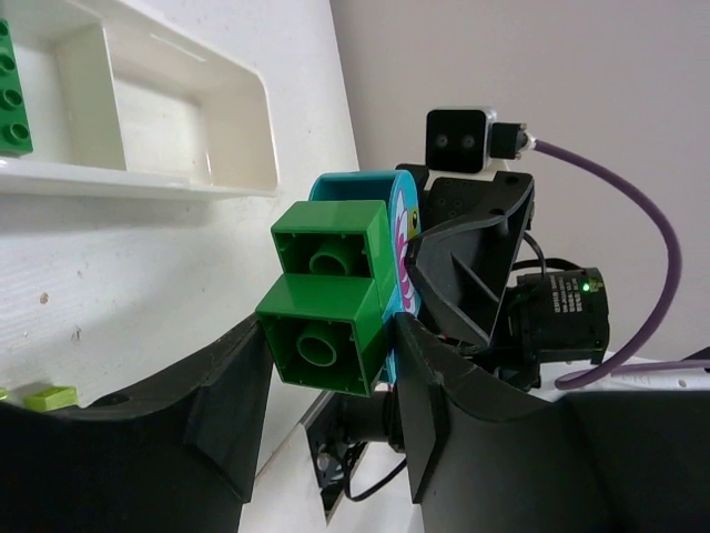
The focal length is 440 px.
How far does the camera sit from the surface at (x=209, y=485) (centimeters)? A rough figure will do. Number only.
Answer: 8
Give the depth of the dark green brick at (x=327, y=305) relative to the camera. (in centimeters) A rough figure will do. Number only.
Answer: 12
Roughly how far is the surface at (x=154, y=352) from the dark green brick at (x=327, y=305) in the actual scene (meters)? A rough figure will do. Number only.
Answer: 0.21
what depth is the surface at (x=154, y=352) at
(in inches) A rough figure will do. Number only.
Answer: 11
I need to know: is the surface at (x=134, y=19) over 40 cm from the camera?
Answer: No.
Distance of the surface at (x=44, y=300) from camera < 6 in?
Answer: No.
